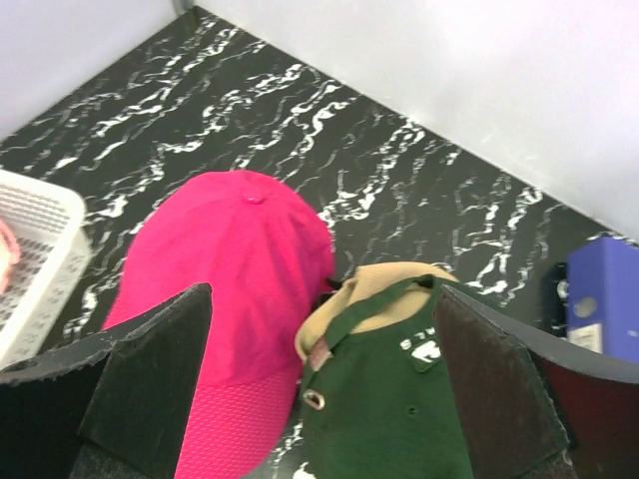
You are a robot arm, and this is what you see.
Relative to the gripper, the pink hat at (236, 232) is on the left.
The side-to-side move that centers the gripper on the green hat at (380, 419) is 36 mm right.
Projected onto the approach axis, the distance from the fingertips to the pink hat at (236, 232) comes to 103 mm.
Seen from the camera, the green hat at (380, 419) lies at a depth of 235 mm.
